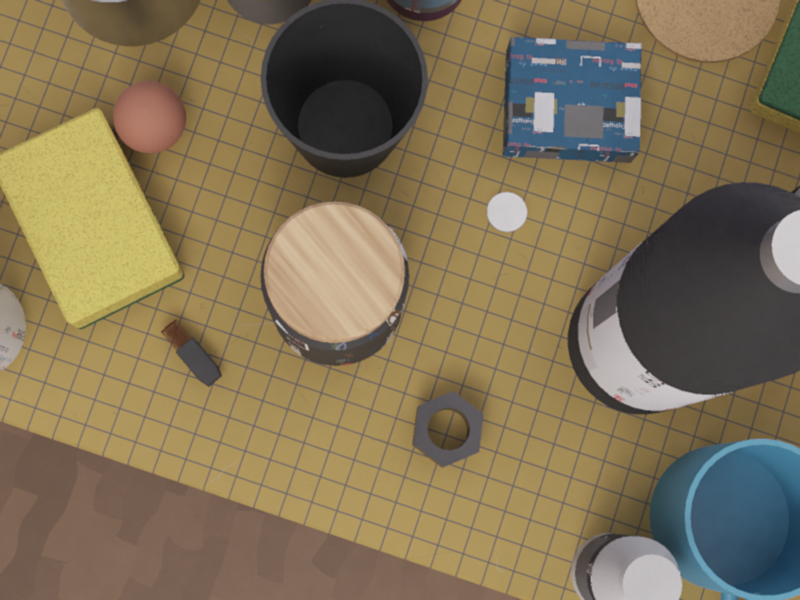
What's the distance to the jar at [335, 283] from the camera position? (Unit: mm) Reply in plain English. It's about 708 millimetres away.
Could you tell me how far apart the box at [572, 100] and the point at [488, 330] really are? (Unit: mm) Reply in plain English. About 146 millimetres, straight-line.
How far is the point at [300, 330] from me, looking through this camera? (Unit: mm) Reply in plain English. Around 706 millimetres.
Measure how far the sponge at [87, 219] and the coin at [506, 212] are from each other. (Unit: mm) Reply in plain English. Around 249 millimetres, point to point.
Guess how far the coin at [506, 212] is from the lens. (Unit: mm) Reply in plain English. Estimated at 830 millimetres.
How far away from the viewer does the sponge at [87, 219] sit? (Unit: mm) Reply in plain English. Looks like 791 millimetres.
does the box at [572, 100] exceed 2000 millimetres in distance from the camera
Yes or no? no
